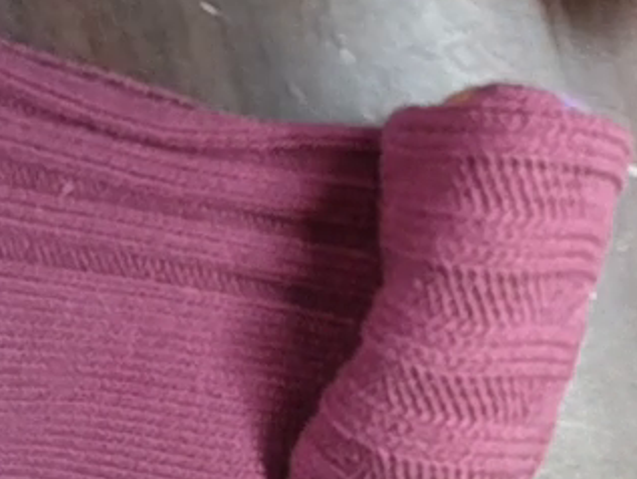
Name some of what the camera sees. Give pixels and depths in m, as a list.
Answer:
- short roll (489, 270): 0.070 m
- rest flat (43, 333): 0.087 m

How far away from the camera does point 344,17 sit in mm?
102

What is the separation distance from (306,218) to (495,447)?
3.9 cm

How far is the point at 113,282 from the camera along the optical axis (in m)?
0.089

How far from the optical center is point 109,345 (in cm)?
8.8

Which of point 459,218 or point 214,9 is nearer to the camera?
point 459,218

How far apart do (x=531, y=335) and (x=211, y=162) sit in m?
0.047

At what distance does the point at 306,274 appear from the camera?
9.3cm

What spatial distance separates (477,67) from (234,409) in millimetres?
66

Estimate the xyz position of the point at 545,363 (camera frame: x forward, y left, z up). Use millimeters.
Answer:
(74, -26, -15)

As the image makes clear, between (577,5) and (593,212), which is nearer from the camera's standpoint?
(593,212)

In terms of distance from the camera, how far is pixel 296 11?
0.100 m

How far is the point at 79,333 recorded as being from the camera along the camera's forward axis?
8.8cm

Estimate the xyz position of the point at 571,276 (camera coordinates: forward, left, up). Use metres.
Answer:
(0.073, -0.029, -0.004)

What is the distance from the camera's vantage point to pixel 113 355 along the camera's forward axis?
0.290ft

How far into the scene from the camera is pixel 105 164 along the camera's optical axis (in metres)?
0.087
